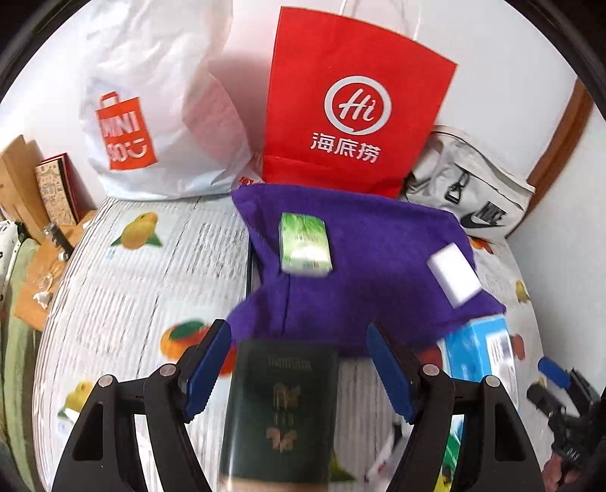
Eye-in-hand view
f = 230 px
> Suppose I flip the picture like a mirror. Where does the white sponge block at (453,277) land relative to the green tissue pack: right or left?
left
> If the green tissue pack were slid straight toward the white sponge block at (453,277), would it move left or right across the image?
right
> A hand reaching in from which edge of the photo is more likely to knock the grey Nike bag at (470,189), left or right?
right
